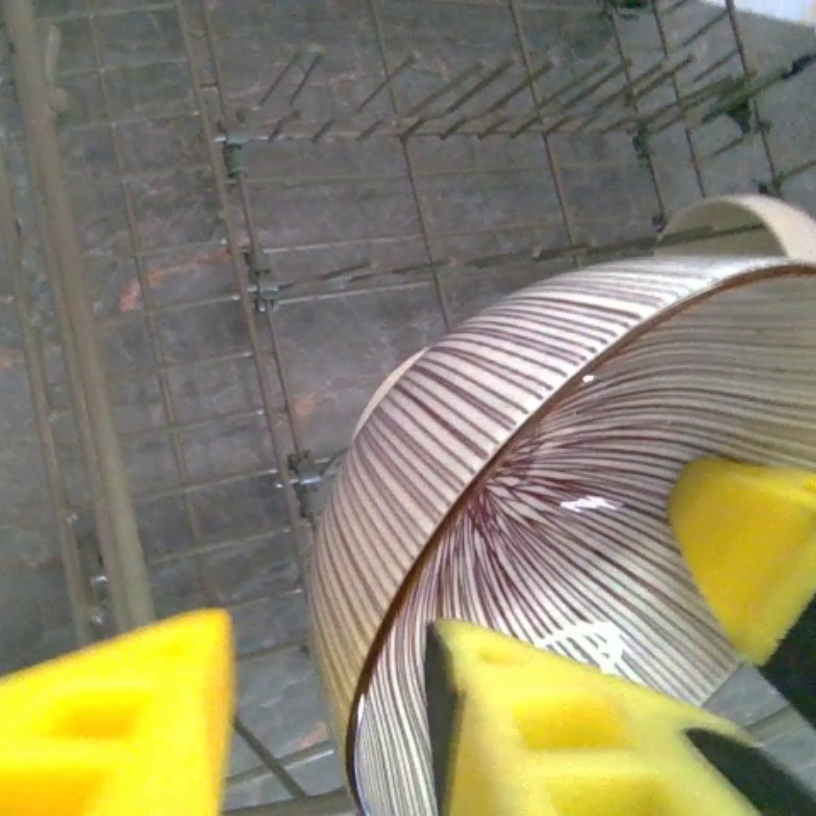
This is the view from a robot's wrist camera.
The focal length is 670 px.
* **approach-axis distance from the gripper tips to the striped bowl located at [500, 493]:** 49mm
* **hand lateral shift for the striped bowl located at [500, 493]:** right by 36mm
